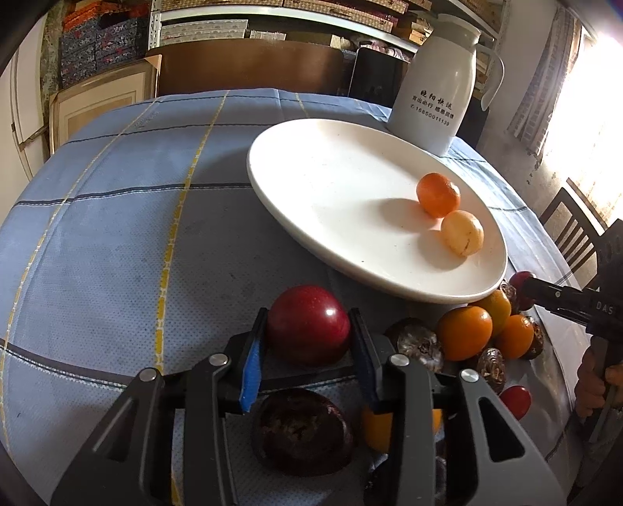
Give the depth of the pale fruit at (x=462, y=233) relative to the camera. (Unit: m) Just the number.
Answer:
0.172
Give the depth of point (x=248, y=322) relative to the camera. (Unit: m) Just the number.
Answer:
0.127
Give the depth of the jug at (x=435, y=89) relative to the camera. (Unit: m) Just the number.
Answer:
0.297
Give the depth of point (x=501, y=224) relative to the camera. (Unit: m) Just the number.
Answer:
0.278
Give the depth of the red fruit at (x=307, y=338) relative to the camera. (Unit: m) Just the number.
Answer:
0.095
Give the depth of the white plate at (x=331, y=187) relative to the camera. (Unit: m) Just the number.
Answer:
0.214
